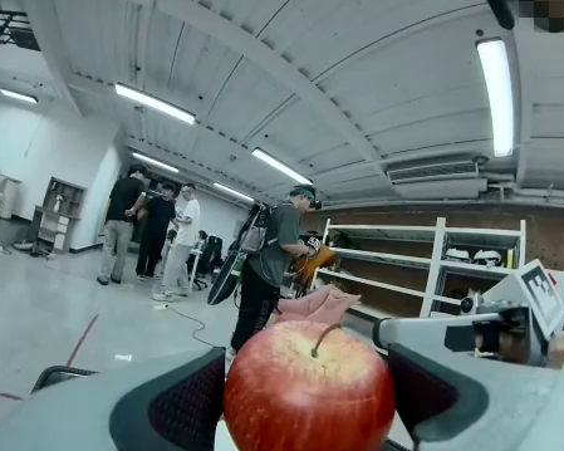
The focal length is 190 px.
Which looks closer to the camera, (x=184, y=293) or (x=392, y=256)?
(x=392, y=256)

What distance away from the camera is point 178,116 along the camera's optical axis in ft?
7.923

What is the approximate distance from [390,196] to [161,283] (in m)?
4.775

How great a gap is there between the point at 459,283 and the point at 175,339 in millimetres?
3567

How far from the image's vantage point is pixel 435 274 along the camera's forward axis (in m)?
1.788

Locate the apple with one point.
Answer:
(310,402)

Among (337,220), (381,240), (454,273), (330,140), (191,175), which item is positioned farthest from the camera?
(191,175)

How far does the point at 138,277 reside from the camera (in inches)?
121.94

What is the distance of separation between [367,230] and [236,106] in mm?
2848

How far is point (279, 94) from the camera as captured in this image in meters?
2.263

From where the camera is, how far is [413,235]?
2.517 meters

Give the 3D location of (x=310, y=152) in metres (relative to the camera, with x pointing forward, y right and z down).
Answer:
(3.332, 0.492, -1.317)

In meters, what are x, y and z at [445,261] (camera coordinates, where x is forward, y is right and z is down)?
(1.738, 1.938, 0.378)

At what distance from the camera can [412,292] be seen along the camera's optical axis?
1969mm

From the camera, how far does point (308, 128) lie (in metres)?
2.753

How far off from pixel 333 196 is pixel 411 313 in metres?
3.293

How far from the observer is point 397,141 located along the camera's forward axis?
228.5 cm

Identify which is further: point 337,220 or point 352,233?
point 337,220
